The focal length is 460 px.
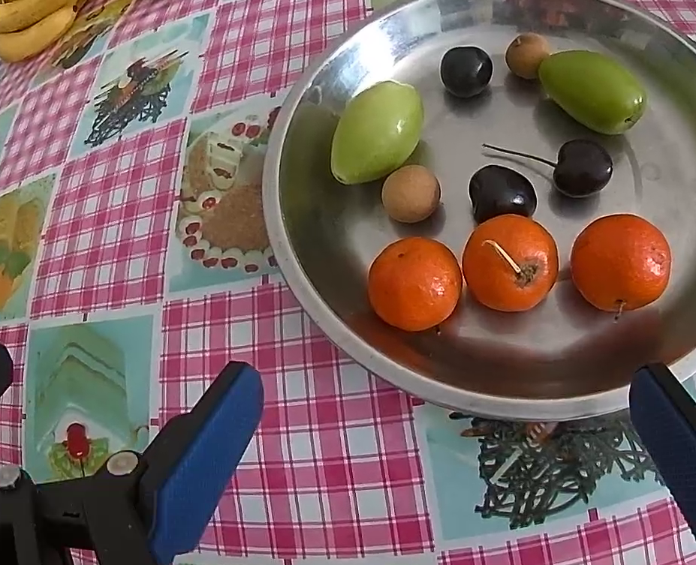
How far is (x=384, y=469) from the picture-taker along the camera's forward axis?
17.4 cm

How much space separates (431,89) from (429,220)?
0.08m

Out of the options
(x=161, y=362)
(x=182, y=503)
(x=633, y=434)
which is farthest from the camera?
(x=161, y=362)

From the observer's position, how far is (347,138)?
200mm

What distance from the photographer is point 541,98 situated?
0.704 ft

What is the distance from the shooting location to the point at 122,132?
11.63 inches

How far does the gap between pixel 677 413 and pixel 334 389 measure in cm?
13.9

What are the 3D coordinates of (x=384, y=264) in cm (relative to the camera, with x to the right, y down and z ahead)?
(1.4, -0.7, 17.6)

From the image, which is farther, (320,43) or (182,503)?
(320,43)

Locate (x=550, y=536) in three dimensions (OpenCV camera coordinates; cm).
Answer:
(7.1, 10.0, 14.5)

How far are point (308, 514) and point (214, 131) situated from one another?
0.22 m

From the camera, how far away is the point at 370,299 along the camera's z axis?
0.587 ft

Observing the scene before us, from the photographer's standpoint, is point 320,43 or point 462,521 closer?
point 462,521

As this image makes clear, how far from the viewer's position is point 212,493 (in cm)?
8.8

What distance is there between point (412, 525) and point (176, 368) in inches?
5.15

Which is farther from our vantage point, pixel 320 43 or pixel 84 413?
pixel 320 43

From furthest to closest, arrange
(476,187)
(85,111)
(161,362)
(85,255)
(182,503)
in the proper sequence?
1. (85,111)
2. (85,255)
3. (161,362)
4. (476,187)
5. (182,503)

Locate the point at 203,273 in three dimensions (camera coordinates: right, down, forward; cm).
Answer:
(-7.6, -0.3, 23.2)

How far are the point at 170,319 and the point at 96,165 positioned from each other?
0.15 metres

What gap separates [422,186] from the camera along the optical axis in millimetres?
192

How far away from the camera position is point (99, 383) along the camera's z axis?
225 mm

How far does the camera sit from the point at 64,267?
0.27 metres

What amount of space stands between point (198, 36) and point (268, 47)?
7.9 cm
